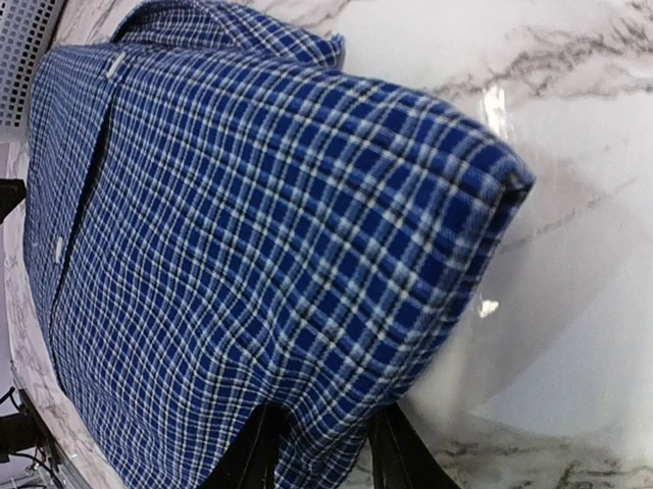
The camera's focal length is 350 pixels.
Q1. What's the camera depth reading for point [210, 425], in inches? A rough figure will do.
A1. Point [210, 425] sits about 4 inches away.

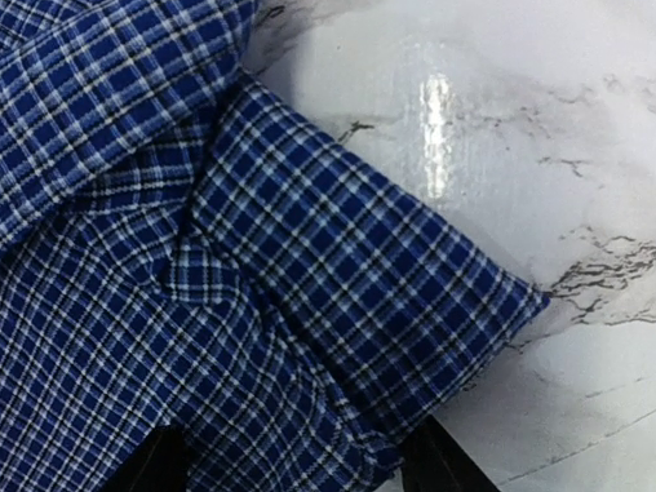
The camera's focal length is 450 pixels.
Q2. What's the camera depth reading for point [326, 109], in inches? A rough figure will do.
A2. Point [326, 109] sits about 4 inches away.

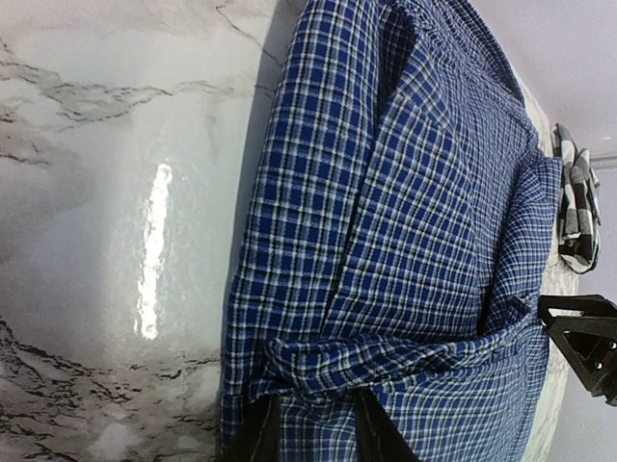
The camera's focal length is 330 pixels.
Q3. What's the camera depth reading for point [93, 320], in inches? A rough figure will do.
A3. Point [93, 320] sits about 3 inches away.

